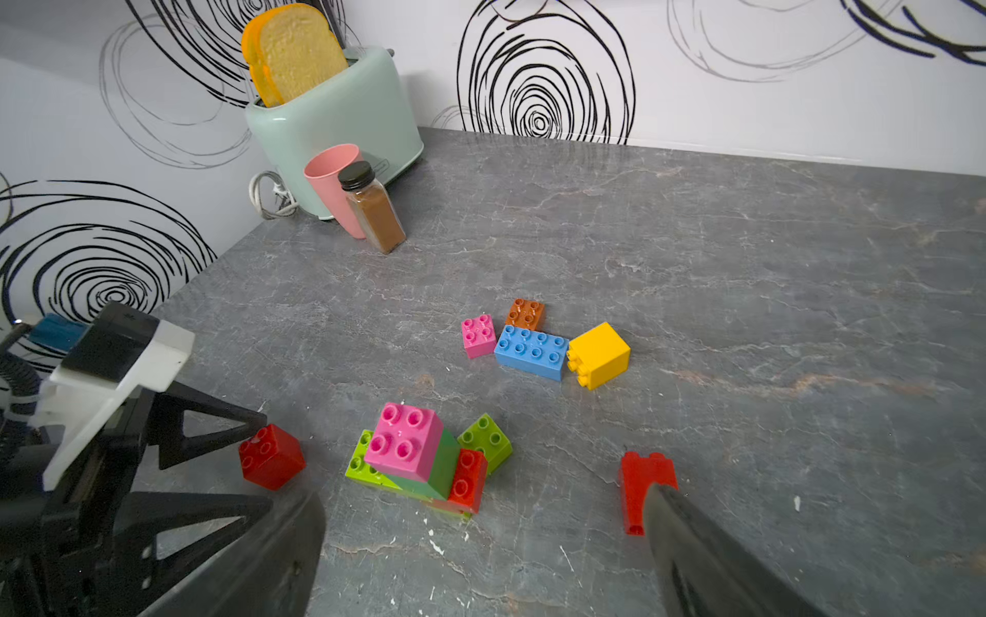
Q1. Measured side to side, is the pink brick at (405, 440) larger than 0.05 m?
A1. No.

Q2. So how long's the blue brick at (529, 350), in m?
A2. Approximately 0.064 m.

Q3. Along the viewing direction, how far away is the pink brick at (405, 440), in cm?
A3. Approximately 18.0 cm.

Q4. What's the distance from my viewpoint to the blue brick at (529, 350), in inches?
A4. Approximately 12.4 in.

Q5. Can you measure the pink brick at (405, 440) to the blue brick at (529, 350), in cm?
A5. Approximately 16.1 cm.

